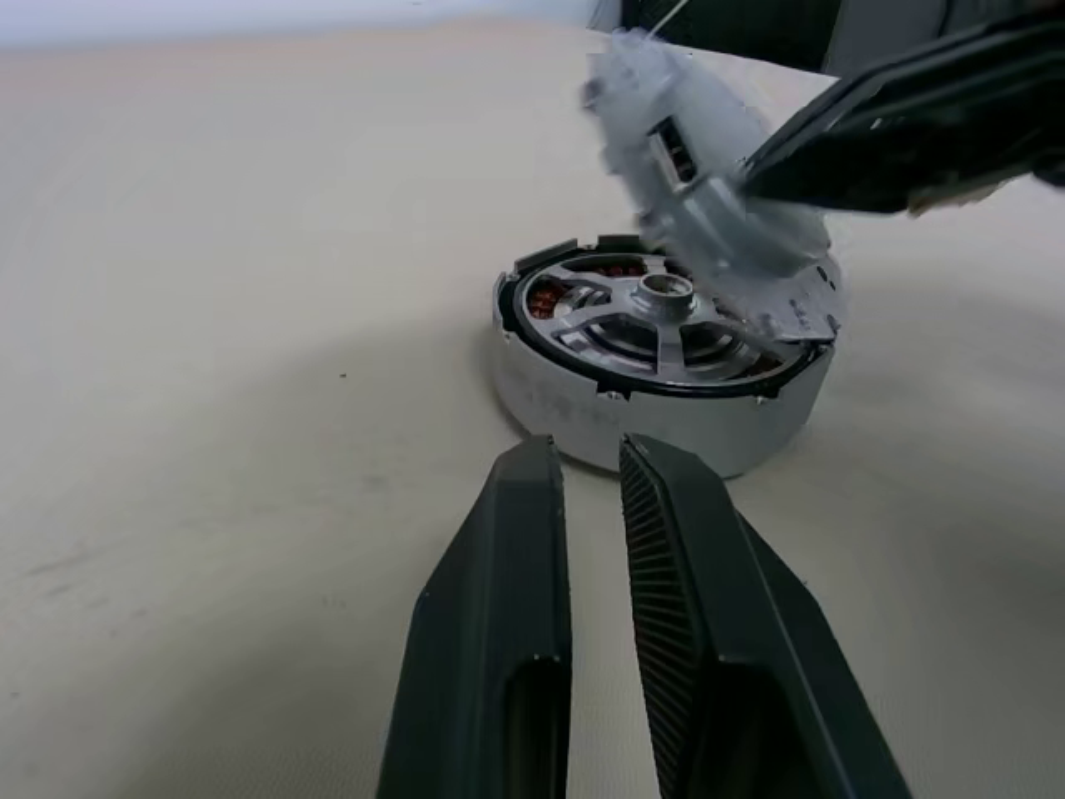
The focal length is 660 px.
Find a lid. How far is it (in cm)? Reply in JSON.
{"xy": [678, 132], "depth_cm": 13.5}
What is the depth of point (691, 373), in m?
0.161
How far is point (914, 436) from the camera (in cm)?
18.9
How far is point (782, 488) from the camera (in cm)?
17.1
